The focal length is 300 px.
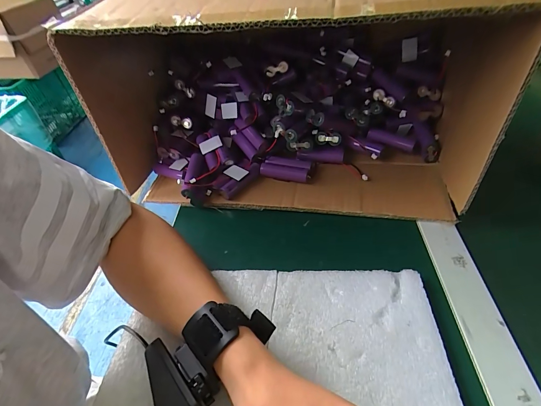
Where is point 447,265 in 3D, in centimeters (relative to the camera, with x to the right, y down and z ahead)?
(18.5, 6.6, 31.2)

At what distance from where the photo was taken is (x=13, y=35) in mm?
1552

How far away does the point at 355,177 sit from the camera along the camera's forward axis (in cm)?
40.9

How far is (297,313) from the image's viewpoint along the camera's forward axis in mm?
277

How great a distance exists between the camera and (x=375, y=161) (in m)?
0.428

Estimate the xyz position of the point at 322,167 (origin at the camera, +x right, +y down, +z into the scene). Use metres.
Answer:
(0.073, -0.050, 0.428)

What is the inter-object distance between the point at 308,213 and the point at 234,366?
0.221m

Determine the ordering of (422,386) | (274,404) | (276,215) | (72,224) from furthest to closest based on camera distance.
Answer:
1. (276,215)
2. (72,224)
3. (422,386)
4. (274,404)

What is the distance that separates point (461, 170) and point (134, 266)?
1.260 feet

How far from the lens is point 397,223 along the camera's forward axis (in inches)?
14.13

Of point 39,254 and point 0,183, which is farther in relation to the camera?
point 39,254

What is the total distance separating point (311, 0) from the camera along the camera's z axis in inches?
9.07

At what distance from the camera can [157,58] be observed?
17.56 inches

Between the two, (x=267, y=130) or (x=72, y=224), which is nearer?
(x=72, y=224)

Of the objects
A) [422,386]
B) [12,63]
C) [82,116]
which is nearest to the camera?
[422,386]

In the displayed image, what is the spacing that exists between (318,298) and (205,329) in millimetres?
118

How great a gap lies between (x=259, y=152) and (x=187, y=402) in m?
0.298

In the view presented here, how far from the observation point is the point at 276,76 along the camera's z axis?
434 mm

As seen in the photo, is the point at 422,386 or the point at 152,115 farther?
the point at 152,115

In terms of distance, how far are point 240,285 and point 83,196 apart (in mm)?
162

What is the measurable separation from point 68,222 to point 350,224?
28.8 centimetres

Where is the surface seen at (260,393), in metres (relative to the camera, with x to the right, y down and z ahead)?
(-0.006, 0.112, 0.177)

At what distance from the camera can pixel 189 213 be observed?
1.316 ft
